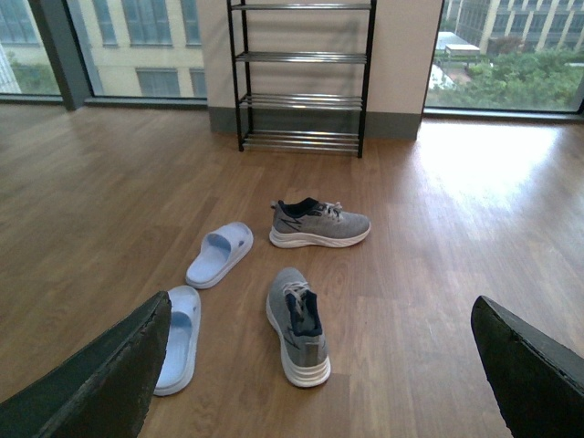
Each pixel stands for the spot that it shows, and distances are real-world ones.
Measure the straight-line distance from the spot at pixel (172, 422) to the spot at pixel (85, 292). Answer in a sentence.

The straight-line distance between the spot at pixel (172, 422) and the spot at pixel (85, 292) is 393 millimetres.

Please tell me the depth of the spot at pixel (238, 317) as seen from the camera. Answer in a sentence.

The spot at pixel (238, 317) lies at roughly 747 millimetres from the camera.

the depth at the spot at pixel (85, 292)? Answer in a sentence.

By my estimate, the spot at pixel (85, 292) is 802 millimetres from the camera.

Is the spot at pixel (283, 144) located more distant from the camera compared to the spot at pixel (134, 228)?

yep

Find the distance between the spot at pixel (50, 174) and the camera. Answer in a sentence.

The z-distance from the camera to the spot at pixel (50, 174) is 1323 millimetres.

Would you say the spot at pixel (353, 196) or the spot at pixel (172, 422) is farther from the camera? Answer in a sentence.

Of the two, the spot at pixel (353, 196) and the spot at pixel (172, 422), the farther is the spot at pixel (353, 196).

